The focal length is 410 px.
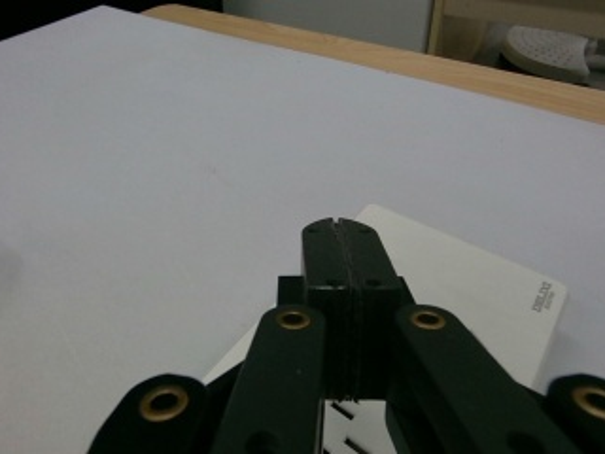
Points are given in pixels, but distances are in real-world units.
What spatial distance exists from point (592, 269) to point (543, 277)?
5.1 centimetres

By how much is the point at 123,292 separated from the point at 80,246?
0.145 ft

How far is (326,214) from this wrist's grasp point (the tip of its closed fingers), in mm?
108

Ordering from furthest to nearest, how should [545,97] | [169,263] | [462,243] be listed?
[545,97], [169,263], [462,243]

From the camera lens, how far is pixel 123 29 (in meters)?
0.456

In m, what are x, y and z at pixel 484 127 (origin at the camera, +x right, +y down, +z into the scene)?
(0.120, -0.066, 0.271)

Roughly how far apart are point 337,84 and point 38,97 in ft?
0.822

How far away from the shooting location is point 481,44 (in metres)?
1.721

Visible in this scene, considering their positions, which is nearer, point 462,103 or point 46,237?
point 46,237

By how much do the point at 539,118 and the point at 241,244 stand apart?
217 mm

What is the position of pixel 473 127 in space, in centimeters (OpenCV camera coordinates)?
(11.3, -6.5, 27.0)

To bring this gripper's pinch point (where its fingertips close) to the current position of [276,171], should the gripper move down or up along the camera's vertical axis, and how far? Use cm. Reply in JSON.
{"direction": "up", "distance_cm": 4.0}

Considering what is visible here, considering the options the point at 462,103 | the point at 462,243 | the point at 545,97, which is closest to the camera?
the point at 462,243

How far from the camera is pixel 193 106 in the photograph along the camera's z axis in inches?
12.36

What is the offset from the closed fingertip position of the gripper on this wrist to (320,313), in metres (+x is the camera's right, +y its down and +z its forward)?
(-0.005, 0.008, -0.041)

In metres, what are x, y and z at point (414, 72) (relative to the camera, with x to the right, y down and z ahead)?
(0.101, -0.139, 0.370)

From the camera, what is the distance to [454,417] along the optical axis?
0.168ft

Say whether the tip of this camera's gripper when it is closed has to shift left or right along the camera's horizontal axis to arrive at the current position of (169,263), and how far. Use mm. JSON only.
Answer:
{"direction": "left", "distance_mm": 73}

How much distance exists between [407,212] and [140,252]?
13.8cm

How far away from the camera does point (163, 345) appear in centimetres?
16.8

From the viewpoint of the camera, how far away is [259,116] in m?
0.297

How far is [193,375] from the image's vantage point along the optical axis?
0.158m

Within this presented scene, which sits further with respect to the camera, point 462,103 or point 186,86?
point 186,86

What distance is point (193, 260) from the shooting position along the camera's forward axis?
0.200m

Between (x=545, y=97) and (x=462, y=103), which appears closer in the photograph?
(x=462, y=103)

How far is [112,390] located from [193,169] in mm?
140

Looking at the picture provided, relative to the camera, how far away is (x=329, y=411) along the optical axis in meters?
0.118
